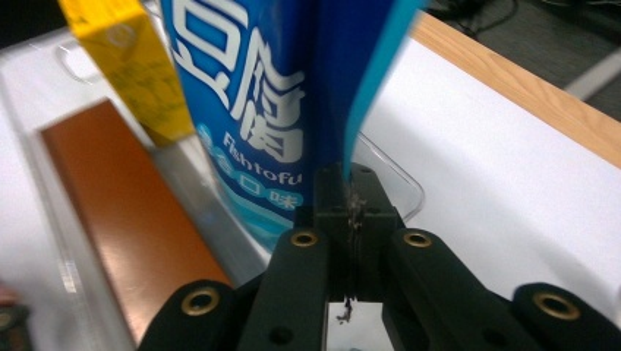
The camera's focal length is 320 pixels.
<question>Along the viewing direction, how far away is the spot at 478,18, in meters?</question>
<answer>roughly 1.412 m</answer>
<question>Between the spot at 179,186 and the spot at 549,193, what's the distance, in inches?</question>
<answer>roughly 11.3 in</answer>
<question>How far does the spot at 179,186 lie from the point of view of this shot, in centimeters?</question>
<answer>roughly 25.0 cm</answer>
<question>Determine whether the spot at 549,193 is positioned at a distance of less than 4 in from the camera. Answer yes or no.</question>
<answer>no</answer>
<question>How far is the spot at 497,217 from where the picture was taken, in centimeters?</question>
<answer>roughly 23.3 cm</answer>
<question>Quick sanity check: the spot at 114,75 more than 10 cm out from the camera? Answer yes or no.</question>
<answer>yes</answer>
